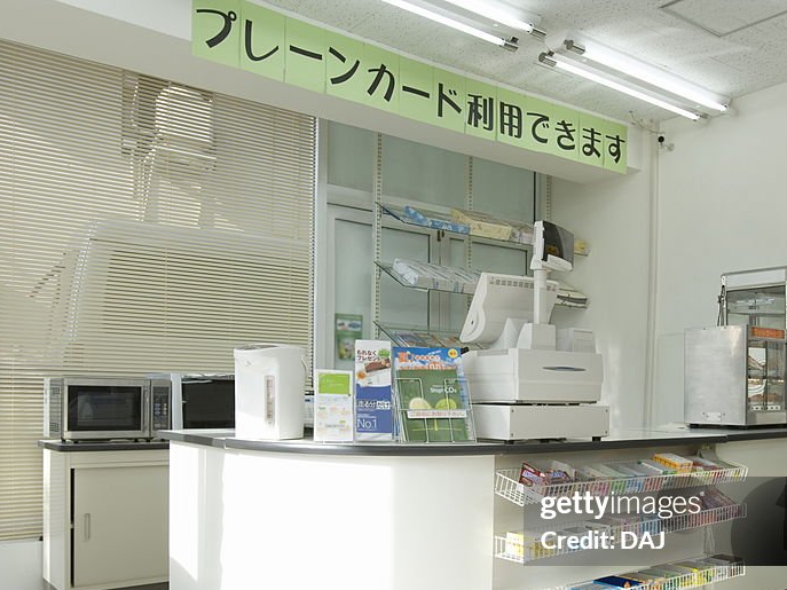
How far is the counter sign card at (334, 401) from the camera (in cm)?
310.5
